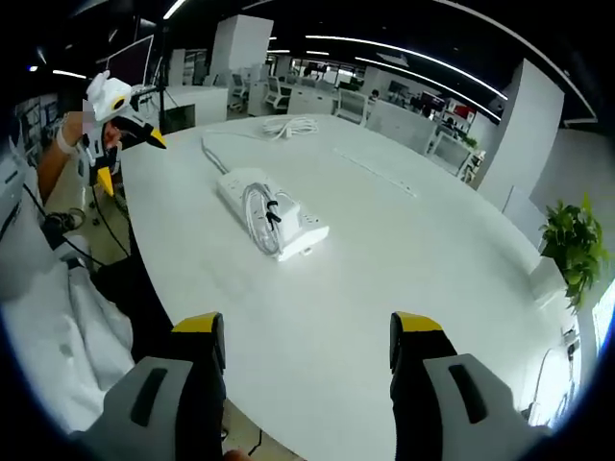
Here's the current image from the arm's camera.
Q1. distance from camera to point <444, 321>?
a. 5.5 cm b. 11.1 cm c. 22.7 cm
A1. c. 22.7 cm

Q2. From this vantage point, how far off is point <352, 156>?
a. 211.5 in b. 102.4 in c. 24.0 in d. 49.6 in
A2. c. 24.0 in

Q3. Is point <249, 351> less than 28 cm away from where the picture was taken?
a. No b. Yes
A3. b. Yes

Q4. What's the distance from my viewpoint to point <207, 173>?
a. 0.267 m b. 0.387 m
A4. b. 0.387 m

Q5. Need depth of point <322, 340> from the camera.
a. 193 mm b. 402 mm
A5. a. 193 mm

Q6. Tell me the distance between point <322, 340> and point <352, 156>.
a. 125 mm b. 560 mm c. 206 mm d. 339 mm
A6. b. 560 mm

